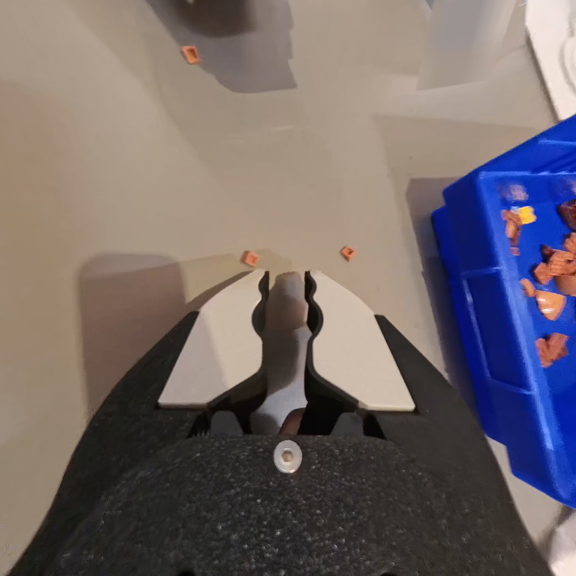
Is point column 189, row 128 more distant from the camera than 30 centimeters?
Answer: No
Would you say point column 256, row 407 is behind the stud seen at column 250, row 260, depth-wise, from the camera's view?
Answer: No
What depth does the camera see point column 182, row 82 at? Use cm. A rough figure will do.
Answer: Around 15 centimeters
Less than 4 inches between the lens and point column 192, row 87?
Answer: No
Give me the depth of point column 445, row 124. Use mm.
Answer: Around 223 millimeters
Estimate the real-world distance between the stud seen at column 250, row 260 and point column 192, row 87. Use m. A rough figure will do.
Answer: Around 0.11 meters
